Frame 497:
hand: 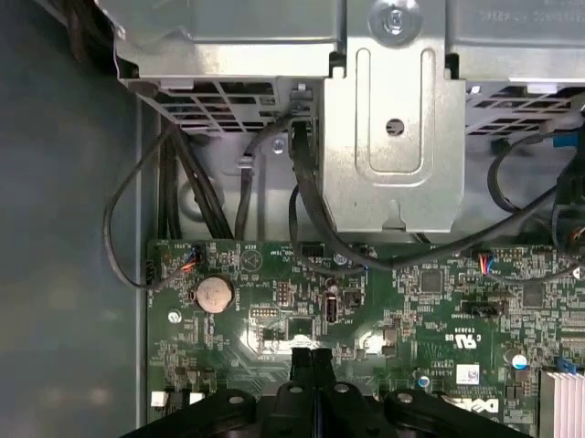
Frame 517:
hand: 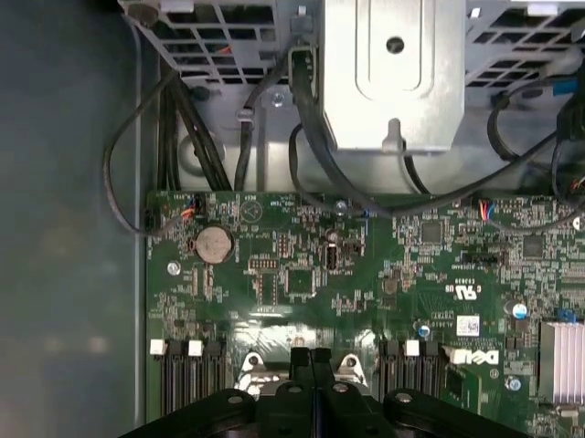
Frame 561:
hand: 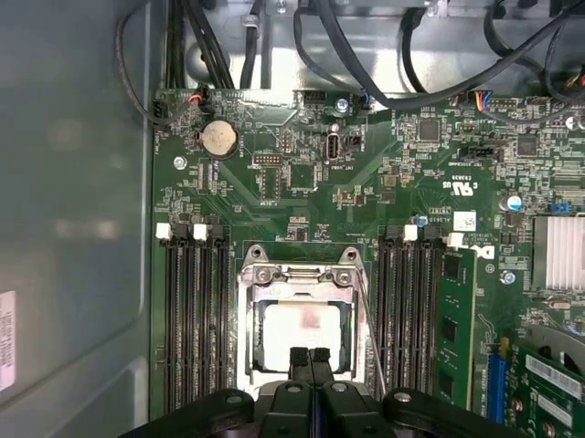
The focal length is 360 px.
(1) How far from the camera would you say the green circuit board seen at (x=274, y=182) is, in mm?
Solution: ~214 millimetres
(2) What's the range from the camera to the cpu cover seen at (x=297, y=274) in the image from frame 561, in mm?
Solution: ~208 millimetres
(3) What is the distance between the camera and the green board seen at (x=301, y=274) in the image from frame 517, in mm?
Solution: ~206 millimetres
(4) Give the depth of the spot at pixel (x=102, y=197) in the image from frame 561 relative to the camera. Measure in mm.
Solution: ~165 millimetres
